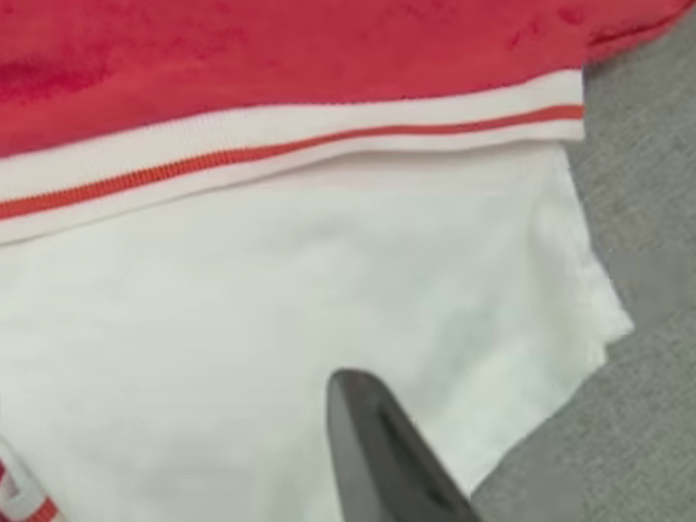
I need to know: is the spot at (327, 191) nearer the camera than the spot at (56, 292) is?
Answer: no
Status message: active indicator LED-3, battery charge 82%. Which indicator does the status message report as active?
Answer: The status message reports LED-3 as the active indicator.
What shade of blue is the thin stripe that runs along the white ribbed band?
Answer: The thin stripe on the white ribbed band is not blue; it is a reddish-orange colour.
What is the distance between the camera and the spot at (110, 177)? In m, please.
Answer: Its depth is about 0.168 meters.
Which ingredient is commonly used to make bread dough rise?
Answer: Yeast
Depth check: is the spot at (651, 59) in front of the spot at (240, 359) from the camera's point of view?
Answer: no
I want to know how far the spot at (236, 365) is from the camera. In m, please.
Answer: Roughly 0.172 meters from the viewpoint.
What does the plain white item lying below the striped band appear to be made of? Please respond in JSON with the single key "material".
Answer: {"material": "fabric"}
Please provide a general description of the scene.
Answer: The photograph is a close view of fabric lying on a grey surface. Red material edged with a striped ribbed band is at the top, with plain white cloth below it. A dark, tapered gripper finger reaches in from the bottom edge.
